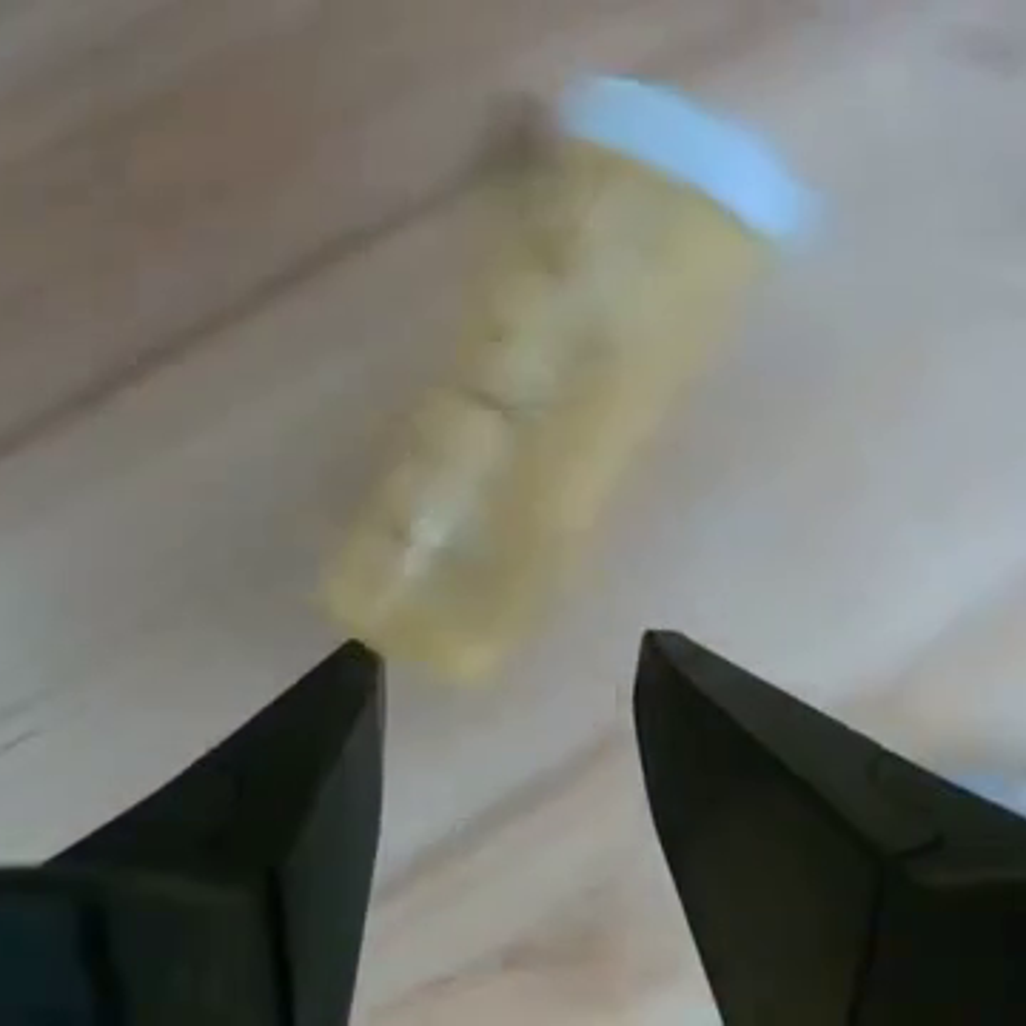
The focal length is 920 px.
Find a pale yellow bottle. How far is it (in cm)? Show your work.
Location: (659, 200)
Edges: (402, 658), (708, 117)
Apparent span = sqrt((708 - 402)^2 + (658 - 117)^2) = 622 px
Actual span ≈ 7.6 cm
Depth = focal length * actual span / apparent span = 920 * 7.6 / 622 = 11.2 cm
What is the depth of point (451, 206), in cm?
10.4
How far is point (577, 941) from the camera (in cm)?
14.9
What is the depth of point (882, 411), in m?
0.131
